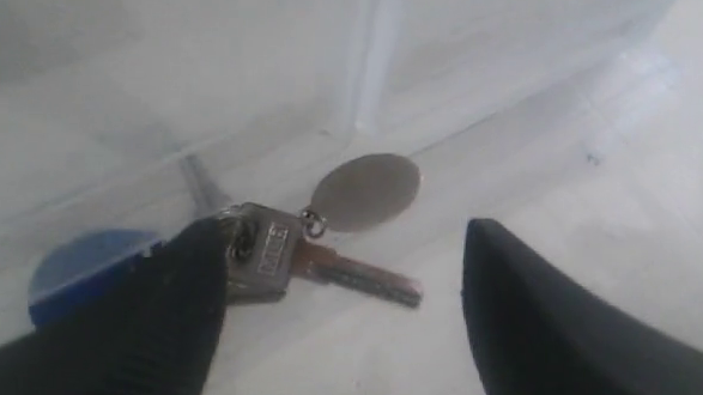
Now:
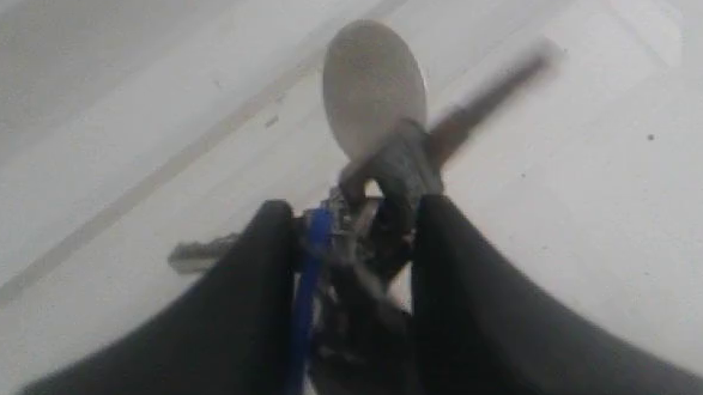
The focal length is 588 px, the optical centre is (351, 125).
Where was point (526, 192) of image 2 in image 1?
out of view
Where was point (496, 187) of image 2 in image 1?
out of view
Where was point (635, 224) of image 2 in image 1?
out of view
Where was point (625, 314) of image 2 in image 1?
out of view
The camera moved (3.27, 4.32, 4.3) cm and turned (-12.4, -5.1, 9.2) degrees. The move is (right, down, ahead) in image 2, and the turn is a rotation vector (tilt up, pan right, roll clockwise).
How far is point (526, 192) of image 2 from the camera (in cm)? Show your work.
Same point in image 1: out of view, so can't triangulate
Estimated depth ≈ 21.1 cm
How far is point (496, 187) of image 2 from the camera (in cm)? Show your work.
Same point in image 1: out of view, so can't triangulate
Estimated depth ≈ 21.2 cm
